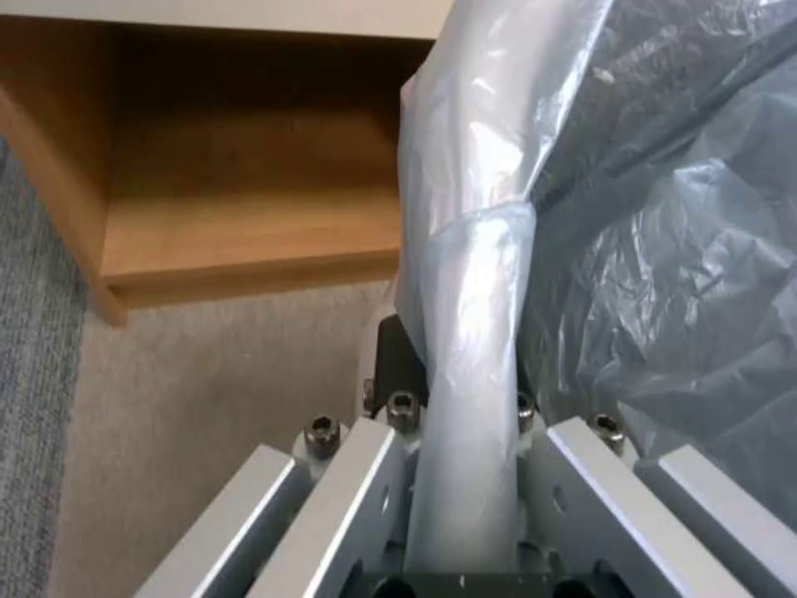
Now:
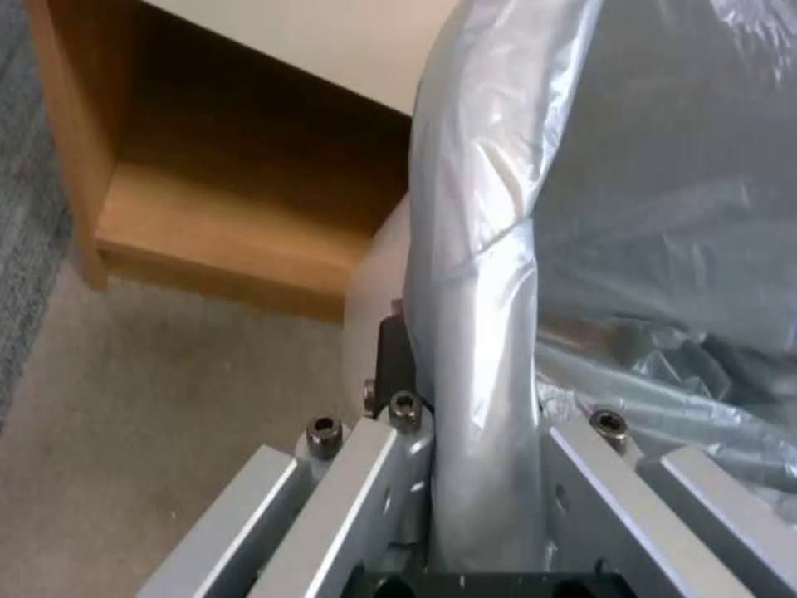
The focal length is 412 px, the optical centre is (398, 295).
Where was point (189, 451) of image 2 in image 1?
[227, 443]
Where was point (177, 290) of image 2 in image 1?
[190, 303]
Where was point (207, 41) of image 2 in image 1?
[171, 64]
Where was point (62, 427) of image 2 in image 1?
[112, 454]
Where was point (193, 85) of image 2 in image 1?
[165, 109]
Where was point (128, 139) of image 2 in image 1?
[115, 180]
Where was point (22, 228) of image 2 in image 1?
[45, 295]
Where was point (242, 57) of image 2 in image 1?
[206, 66]
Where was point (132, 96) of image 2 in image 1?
[110, 138]
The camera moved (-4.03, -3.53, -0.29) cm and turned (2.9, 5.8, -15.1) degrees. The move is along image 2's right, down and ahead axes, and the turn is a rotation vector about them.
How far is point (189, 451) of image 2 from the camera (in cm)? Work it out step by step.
Same point in image 1: (227, 443)
Lens distortion: small, but non-square pixels can throw off triangulation
Depth ≈ 40.4 cm
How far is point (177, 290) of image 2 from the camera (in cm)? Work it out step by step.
Same point in image 1: (190, 303)
Lens distortion: small
Corrected for the turn = (190, 303) rotated by (-2.9, -5.8, 15.1) degrees = (138, 261)
Parallax in x = 138 − 177 = -39 px
Pixels from centre = 138 − 398 = -260 px
Depth = (focal length × move right − pixels from centre × move ahead) / parallax = (412 × (-4.03) − (-260) × (-0.29)) / (-39) = (-1660.36 − 75.4) / (-39) = -1735.76 / (-39) = 44.5 cm
